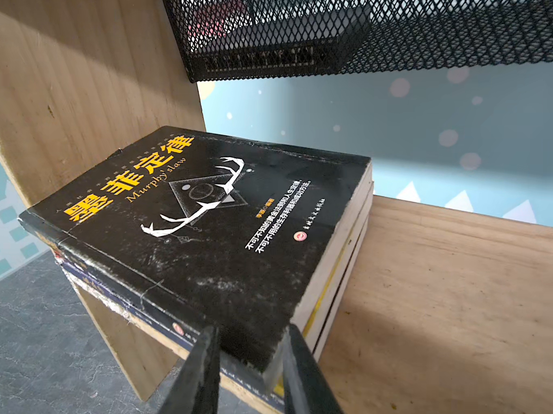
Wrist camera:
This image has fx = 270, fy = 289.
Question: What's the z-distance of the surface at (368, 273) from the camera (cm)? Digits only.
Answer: 19.7

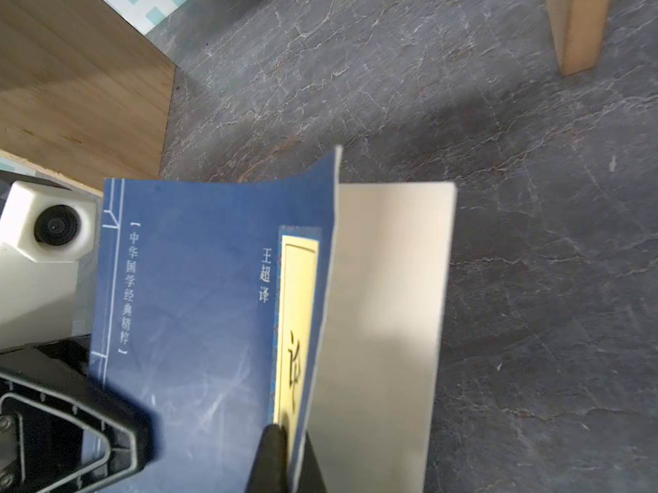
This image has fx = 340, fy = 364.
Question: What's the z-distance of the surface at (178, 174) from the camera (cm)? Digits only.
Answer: 36.2

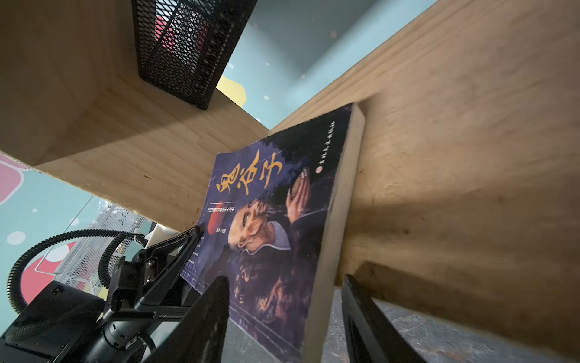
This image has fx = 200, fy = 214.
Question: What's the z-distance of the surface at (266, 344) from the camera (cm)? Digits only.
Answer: 10.0

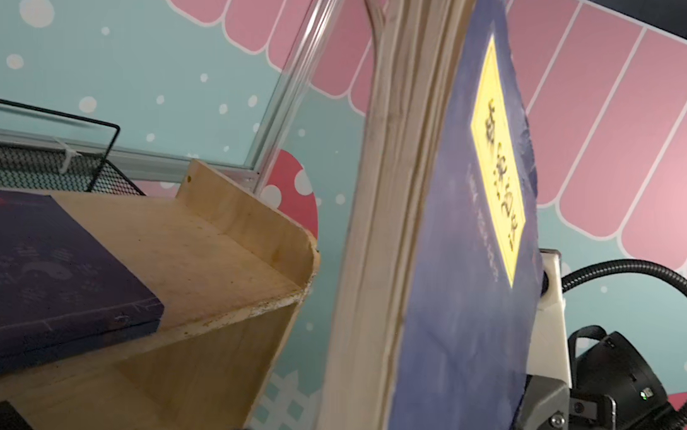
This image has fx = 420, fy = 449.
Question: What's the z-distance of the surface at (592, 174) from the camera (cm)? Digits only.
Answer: 61.7

